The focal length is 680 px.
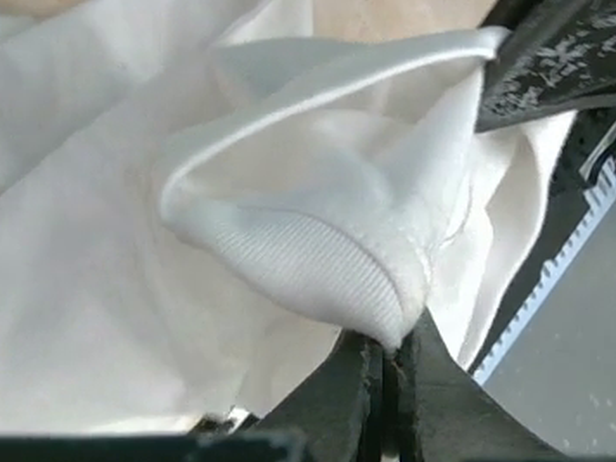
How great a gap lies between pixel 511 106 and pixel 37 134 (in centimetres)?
23.2

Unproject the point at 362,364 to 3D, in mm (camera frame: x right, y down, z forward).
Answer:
(9, 21, 107)

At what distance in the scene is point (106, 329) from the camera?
0.882 feet

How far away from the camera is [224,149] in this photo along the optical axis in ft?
0.472

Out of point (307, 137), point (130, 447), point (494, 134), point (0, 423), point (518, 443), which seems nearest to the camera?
point (130, 447)

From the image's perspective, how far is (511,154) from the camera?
0.171m

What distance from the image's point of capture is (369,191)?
131 millimetres

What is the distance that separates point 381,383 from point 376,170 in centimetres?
5.0

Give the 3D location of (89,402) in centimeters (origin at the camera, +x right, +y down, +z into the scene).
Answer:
(-8.4, 6.6, 27.2)

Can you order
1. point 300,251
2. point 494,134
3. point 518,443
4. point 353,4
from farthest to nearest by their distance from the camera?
point 353,4, point 494,134, point 300,251, point 518,443

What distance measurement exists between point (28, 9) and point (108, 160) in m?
0.114

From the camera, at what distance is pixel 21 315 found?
272mm

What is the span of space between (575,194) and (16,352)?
0.385 m

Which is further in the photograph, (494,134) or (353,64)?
(494,134)

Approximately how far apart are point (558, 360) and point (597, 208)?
121mm

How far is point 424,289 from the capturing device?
12.5 cm

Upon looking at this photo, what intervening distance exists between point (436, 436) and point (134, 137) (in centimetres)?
21.3

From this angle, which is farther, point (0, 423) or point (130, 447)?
point (0, 423)

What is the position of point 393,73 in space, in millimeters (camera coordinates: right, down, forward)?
(19, -34, 144)

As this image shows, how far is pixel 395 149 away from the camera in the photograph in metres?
0.143

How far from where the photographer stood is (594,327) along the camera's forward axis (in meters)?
0.499

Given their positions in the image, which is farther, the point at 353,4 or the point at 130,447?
the point at 353,4

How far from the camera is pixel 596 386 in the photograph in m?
0.499
